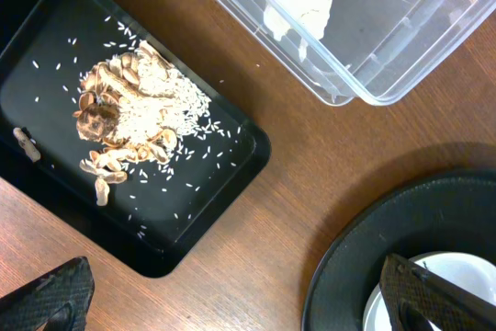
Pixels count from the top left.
[request] Does the end effector need a leftward or rightward shift to align with the shallow black tray at [19, 55]?
[A] right
[B] left
[reply] B
[request] Need the vertical delta between the gripper's pointing axis and the shallow black tray at [19, 55] in tool coordinates.
[A] up 4 cm
[B] down 4 cm
[reply] A
[request] Along the gripper's pointing direction, how far is the fingertip plane from the food scraps at [133, 106]?
[A] 11 cm
[B] 22 cm
[C] 5 cm
[reply] B
[request] How big is the sideways gap from the hand to the food scraps at [133, 106], and which way?
[A] left 11 cm
[B] right 11 cm
[reply] A
[request] Forward gap along the gripper's pointing direction between gripper tips and the shallow black tray at [19, 55]?
[A] 2 cm
[B] 5 cm
[C] 11 cm
[D] 23 cm
[reply] D
